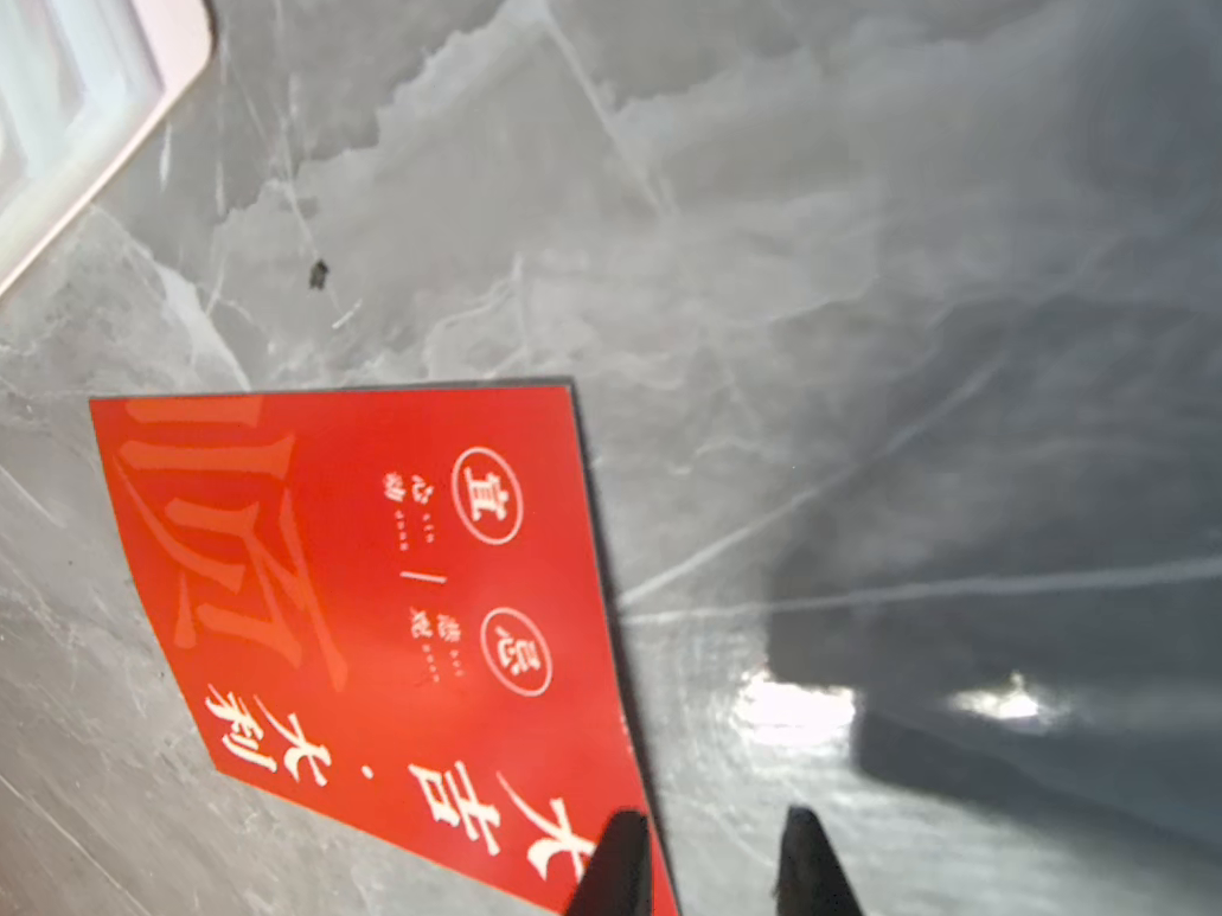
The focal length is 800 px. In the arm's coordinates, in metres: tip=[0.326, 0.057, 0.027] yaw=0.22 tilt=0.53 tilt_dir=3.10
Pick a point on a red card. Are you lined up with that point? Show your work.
Red card: pixel (359, 537)
Spot straight below the gripper: (779, 756)
Offset right in the image ≈ -0.083 m
Offset up in the image ≈ 0.009 m
Image right, in the arm's axes = (cos(yaw), sin(yaw)) = (cos(0.22), sin(0.22)) = (0.976, 0.218)
Image up, in the arm's axes = (-sin(yaw), cos(yaw)) = (-0.218, 0.976)
Move = offset right × image right + offset up × image up = -0.083 × (0.976, 0.218) + 0.009 × (-0.218, 0.976) = (-0.083, -0.009) m
Target = tip + move = (0.326, 0.057) + (-0.083, -0.009) = (0.243, 0.048) m
Distance to move = √((-0.083)² + (-0.009)²) = 0.083 m
Lined up (within 0.02 m)? 0.083 ≥ 0.02, so no
